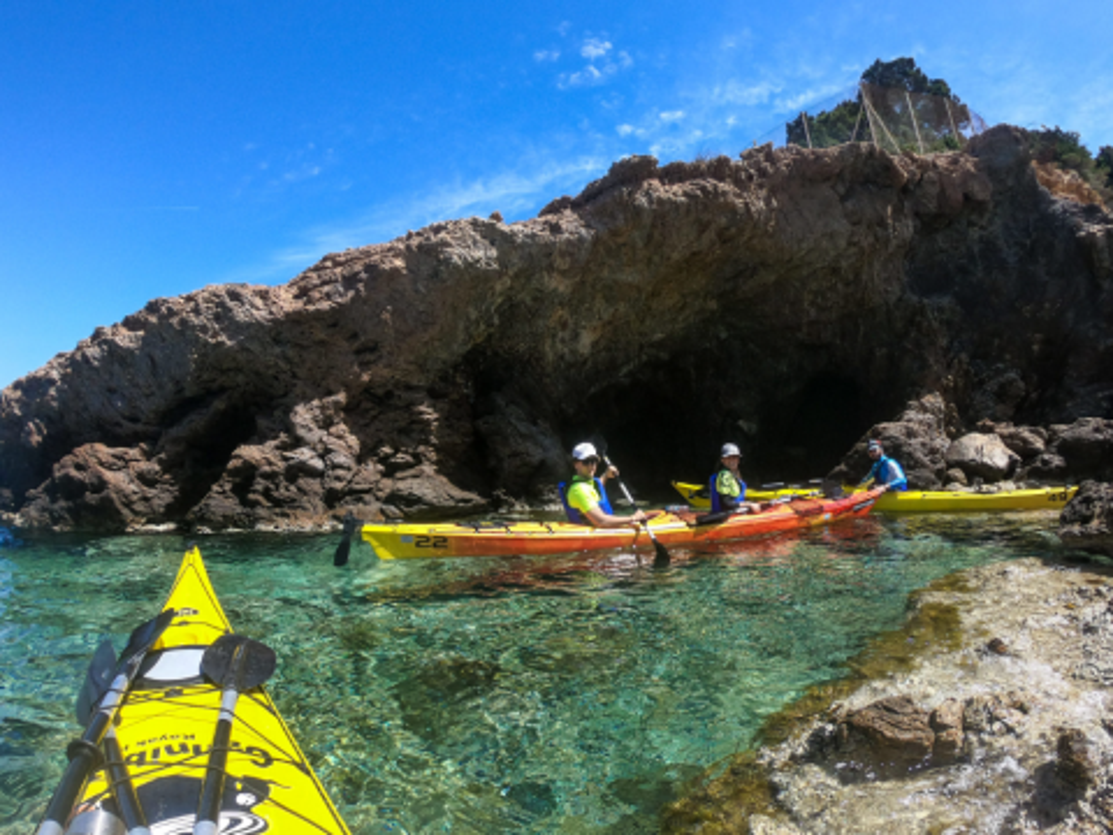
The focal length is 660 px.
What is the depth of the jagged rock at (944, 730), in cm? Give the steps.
Edges: (947, 699), (947, 761)
Physical span ≈ 24.9 cm
Span in pixels = 761 − 699 = 62 px
Distance = focal length × physical span / span in pixels = 660 × 24.9 / 62 = 265.1 cm
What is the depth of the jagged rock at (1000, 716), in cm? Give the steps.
Edges: (963, 712), (1028, 712)
Physical span ≈ 26.6 cm
Span in pixels = 1028 − 963 = 65 px
Distance = focal length × physical span / span in pixels = 660 × 26.6 / 65 = 270.1 cm
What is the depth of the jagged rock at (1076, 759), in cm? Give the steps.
Edges: (1076, 728), (1076, 790)
Physical span ≈ 20.2 cm
Span in pixels = 790 − 728 = 62 px
Distance = focal length × physical span / span in pixels = 660 × 20.2 / 62 = 215.0 cm
